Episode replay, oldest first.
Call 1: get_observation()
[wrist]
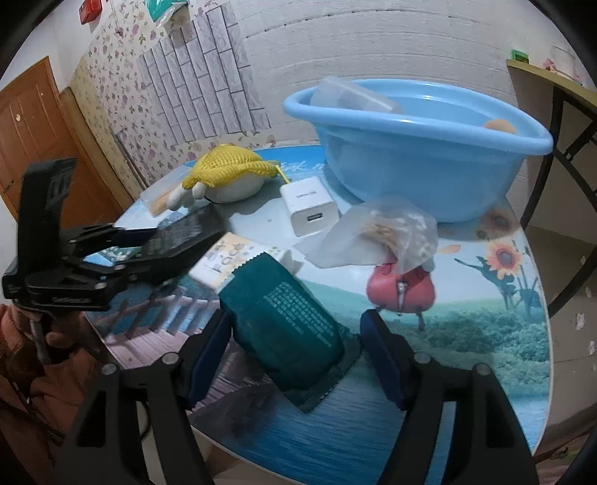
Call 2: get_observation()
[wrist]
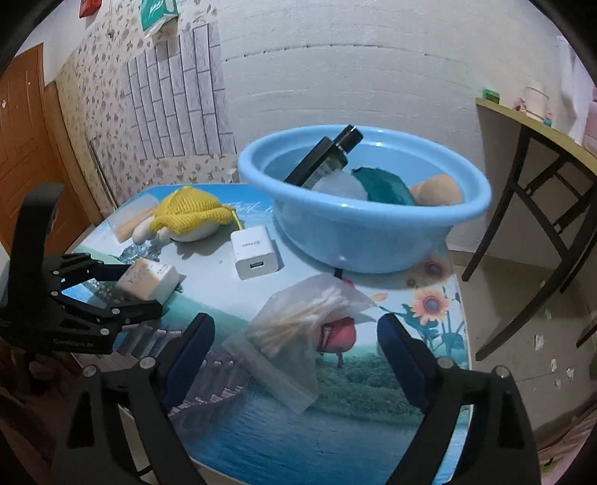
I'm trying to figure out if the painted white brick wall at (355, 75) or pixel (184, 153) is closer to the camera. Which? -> The painted white brick wall at (355, 75)
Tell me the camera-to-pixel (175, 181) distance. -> 104.6 cm
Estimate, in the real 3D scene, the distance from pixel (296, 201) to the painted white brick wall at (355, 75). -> 69.6 cm
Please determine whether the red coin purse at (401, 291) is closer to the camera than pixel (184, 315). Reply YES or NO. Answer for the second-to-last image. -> YES
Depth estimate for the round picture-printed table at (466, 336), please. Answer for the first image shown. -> 9.8 cm
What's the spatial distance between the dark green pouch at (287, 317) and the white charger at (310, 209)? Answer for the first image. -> 8.7 cm
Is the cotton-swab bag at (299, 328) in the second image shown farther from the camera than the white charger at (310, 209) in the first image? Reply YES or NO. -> NO
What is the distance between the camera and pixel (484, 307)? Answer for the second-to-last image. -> 10.5 cm
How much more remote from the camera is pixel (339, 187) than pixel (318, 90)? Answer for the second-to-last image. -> 9.5 cm
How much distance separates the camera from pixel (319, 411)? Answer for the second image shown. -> 12.0 cm
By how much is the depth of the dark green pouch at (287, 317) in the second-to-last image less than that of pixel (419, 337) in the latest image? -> 3.8 cm
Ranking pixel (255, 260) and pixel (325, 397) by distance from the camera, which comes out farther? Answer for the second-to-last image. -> Pixel (255, 260)
